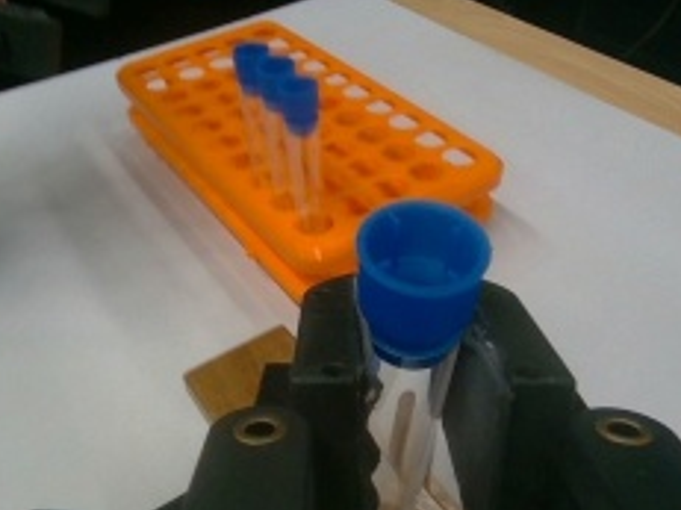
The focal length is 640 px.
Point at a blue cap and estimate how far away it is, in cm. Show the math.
Location: (423, 246)
Endpoints: (424, 201), (424, 364)
Size in pixels = 364 - 201 = 163 px
Actual size: about 2.0 cm
Depth = focal length * actual size / size in pixels = 640 * 2.0 / 163 = 7.9 cm
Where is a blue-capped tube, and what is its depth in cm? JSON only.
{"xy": [302, 86], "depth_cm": 24.9}
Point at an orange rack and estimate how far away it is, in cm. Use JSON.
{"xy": [396, 157], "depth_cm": 34.4}
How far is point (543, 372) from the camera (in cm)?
7.4
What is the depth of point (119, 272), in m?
0.350
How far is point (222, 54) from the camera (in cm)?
43.8
